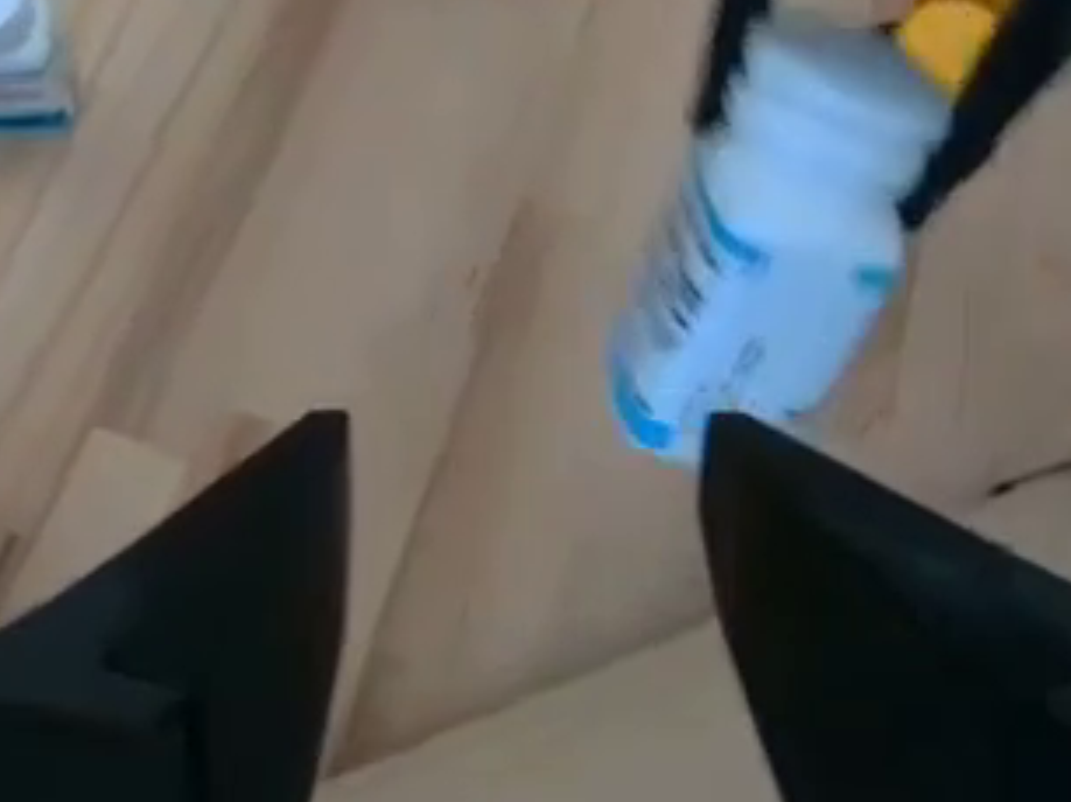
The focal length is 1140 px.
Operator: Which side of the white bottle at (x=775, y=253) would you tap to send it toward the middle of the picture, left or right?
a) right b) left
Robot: a)
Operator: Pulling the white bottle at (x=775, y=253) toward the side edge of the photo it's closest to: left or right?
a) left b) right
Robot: b)
